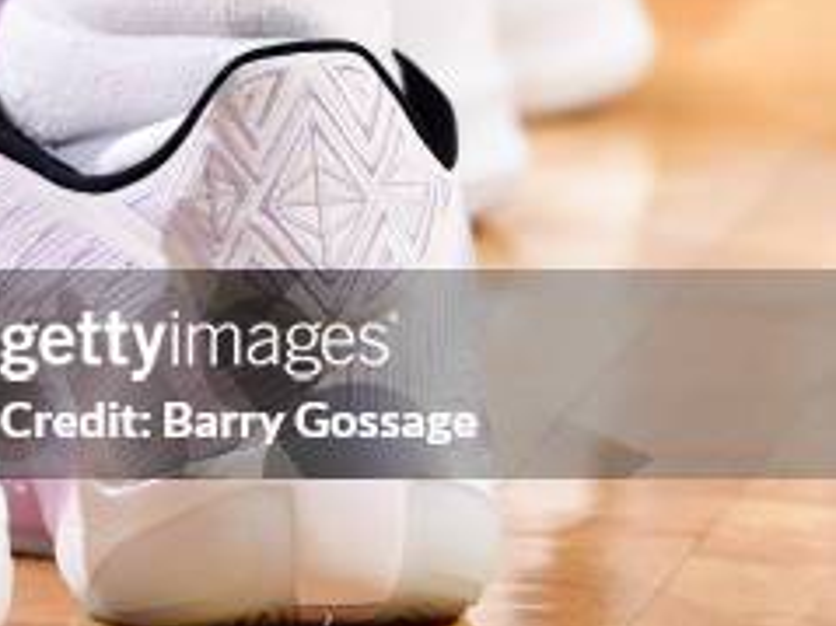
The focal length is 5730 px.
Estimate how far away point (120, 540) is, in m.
1.535
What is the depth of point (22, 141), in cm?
158.0
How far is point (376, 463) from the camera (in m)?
1.528
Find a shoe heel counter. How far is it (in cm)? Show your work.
Position in the image: (316, 176)
Endpoints: (180, 162), (463, 197)
Span in the image = √((463 − 180)² + (197 − 162)²) = 285 px
Physical span ≈ 7.6 cm
Distance from the camera = focal length × physical span ÷ span in the image = 5730 × 7.6 ÷ 285 = 152.8 cm
